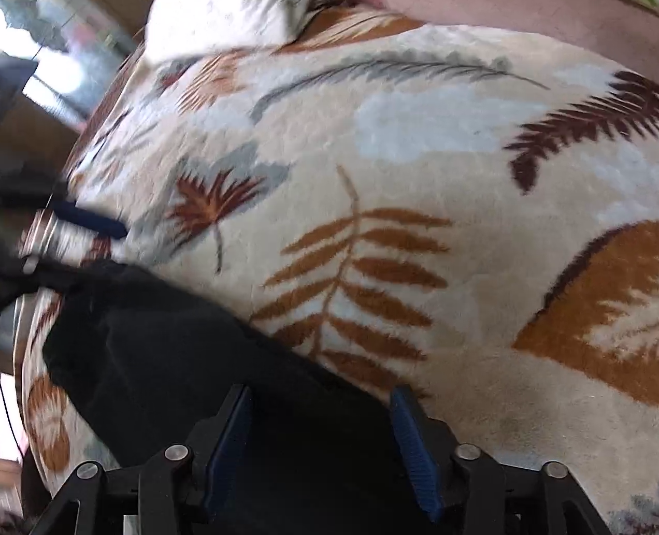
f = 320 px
- Distance from camera to the point at column 574, row 172: does it exceed 60 mm?
- yes
- What depth would a depth sensor at the camera report for the point at column 475, row 473? Reply in plain English.
- 60 mm.
- How far away does the point at column 526, row 462 sit from the point where this was shot? Reply in plain English.
- The depth is 99 mm.
